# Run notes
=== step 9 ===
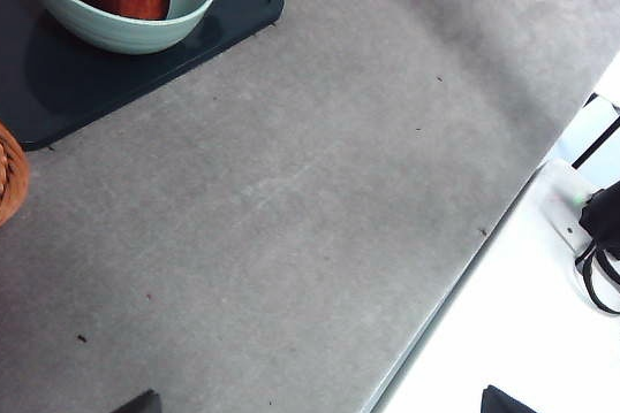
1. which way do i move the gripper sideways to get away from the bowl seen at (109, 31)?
right
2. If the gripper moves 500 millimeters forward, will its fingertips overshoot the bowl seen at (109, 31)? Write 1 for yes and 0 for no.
1
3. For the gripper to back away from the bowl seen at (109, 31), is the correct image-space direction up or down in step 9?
down
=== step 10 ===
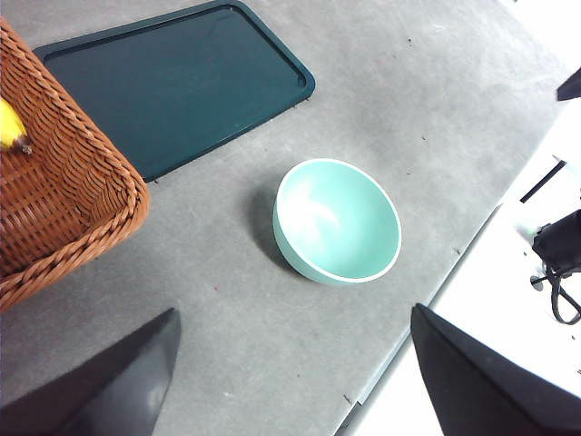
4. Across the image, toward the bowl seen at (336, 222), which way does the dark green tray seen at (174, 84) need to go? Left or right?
right
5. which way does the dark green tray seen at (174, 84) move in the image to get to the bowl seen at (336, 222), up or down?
down
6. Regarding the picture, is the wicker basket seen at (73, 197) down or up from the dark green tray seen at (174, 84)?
down
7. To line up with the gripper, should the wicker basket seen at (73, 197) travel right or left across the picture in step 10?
right
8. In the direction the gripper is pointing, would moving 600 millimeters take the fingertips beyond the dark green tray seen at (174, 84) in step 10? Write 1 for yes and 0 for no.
1
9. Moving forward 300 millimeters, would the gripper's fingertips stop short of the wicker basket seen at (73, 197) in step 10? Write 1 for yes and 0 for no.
0
